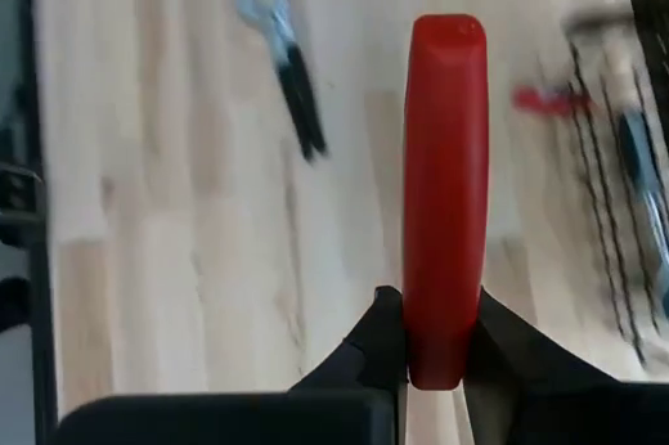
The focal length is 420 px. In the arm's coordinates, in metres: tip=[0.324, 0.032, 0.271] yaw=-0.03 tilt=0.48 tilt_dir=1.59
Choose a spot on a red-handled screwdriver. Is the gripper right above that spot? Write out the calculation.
Red-handled screwdriver: pixel (444, 180)
Going straight down, the gripper lands at: (431, 303)
Gap right in the picture ≈ 0.000 m
Gap up in the picture ≈ 0.024 m
Picture right, in the arm's axes = (cos(yaw), sin(yaw)) = (cos(-0.03), sin(-0.03)) = (1.000, -0.030)
Picture up, in the arm's axes = (-sin(yaw), cos(yaw)) = (0.030, 1.000)
Move = gap right × picture right + gap up × picture up = 0.000 × (1.000, -0.030) + 0.024 × (0.030, 1.000) = (0.001, 0.024) m
Target = tip + move = (0.324, 0.032) + (0.001, 0.024) = (0.325, 0.056) m
Distance to move = √(0.001² + 0.024²) = 0.024 m
Lined up (within 0.02 m)? 0.024 ≥ 0.02, so no
